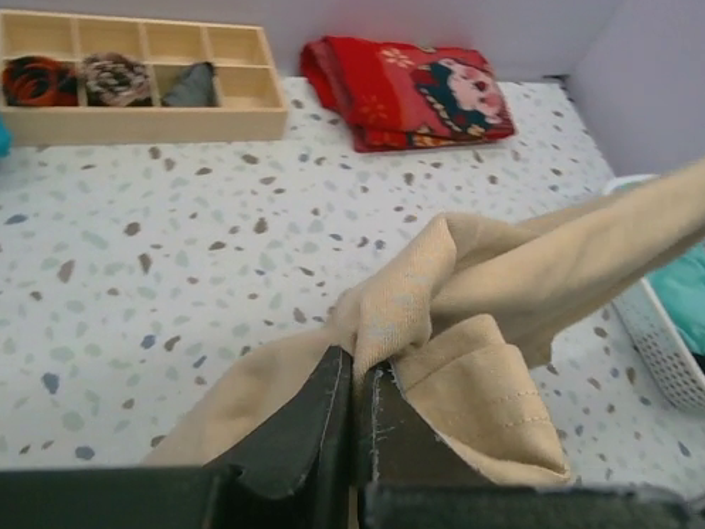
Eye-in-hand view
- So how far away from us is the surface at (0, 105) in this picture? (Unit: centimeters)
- Maybe 59.2 centimeters.
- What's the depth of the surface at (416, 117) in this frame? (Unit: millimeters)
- Around 767 millimeters.
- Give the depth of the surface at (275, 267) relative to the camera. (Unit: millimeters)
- Roughly 643 millimeters.
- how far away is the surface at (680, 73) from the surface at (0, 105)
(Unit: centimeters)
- My estimate is 93.2 centimeters.
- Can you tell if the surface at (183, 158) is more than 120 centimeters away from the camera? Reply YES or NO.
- NO
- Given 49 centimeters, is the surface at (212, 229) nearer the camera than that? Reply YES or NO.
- NO
